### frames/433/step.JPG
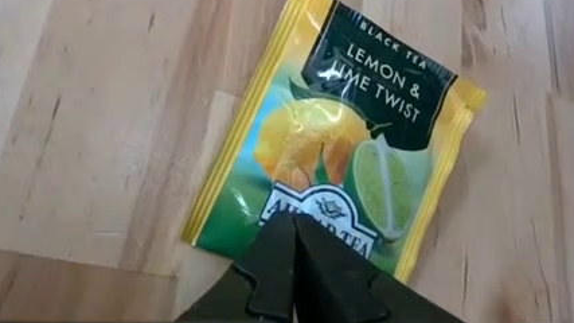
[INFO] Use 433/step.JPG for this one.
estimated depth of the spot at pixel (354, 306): 6.4 centimeters
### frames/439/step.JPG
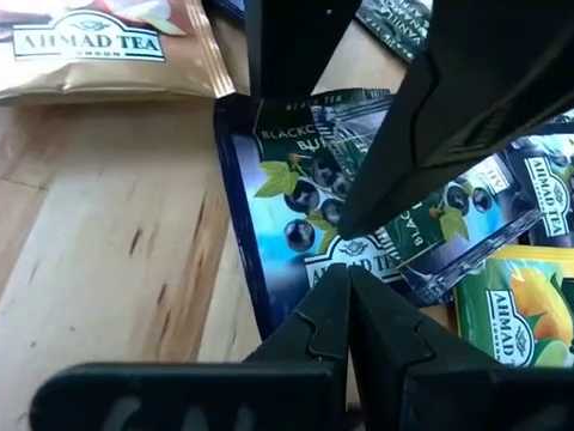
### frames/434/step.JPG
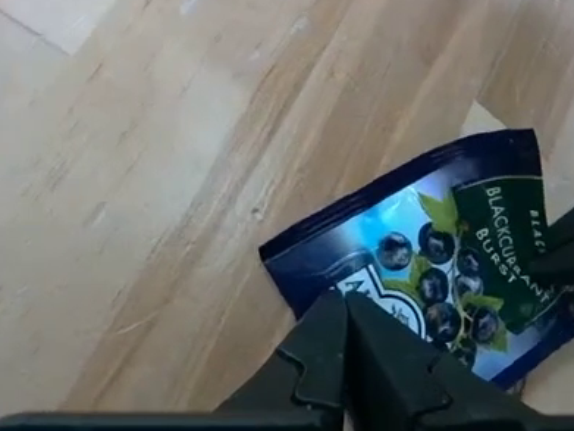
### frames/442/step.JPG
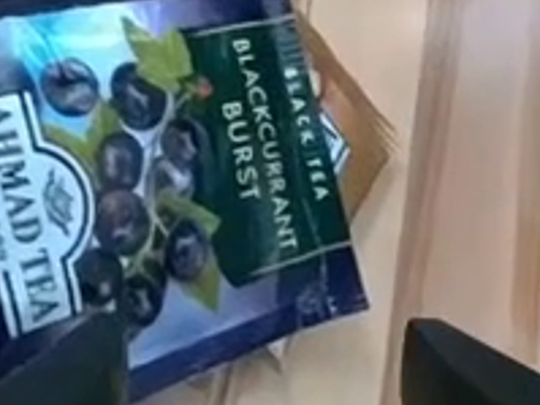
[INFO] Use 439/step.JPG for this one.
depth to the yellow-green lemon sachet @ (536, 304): 11.1 centimeters
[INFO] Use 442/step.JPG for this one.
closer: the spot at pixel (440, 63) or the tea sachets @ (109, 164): The tea sachets @ (109, 164)
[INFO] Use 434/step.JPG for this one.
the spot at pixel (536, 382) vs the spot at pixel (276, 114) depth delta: 2.0 centimeters
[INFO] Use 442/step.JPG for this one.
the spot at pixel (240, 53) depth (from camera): 14.9 centimeters
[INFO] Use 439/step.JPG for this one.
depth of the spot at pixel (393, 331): 6.6 centimeters
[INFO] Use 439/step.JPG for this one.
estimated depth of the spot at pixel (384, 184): 8.2 centimeters
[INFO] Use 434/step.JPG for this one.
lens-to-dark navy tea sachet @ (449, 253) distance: 11.2 centimeters
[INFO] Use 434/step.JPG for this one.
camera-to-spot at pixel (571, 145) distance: 14.2 centimeters
